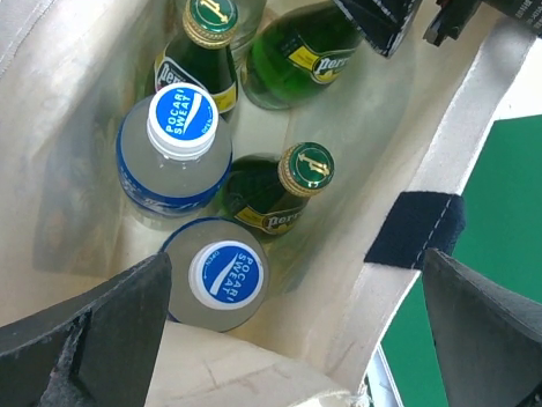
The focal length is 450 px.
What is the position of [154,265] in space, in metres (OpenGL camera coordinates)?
(-0.034, -0.018, -0.136)

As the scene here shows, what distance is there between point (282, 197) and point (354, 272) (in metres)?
0.083

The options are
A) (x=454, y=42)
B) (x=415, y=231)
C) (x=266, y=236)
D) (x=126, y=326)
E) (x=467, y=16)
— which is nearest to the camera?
(x=126, y=326)

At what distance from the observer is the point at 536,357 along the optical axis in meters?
0.075

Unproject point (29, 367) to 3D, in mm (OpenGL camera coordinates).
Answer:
(-39, -26, -75)

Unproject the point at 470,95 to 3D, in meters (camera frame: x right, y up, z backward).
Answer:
(0.094, 0.051, -0.207)

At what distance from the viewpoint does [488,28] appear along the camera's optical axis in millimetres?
220

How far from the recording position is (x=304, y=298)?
24.0cm

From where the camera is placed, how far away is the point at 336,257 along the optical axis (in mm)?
226

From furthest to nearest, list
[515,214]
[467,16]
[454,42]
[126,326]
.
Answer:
[515,214], [454,42], [467,16], [126,326]

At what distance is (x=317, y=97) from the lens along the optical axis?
39.1 centimetres

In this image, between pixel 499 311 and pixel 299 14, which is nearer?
pixel 499 311

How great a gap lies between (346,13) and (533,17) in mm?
92

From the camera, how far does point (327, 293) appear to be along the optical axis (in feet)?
0.708

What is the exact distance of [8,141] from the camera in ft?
0.621

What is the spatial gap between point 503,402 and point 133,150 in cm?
19.4

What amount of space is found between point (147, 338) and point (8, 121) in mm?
115

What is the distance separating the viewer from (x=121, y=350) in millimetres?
111

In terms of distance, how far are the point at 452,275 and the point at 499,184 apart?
1.319ft

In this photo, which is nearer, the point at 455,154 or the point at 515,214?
the point at 455,154

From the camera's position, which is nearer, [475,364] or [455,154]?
[475,364]

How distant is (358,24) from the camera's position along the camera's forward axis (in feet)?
0.781

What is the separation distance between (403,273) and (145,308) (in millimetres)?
100
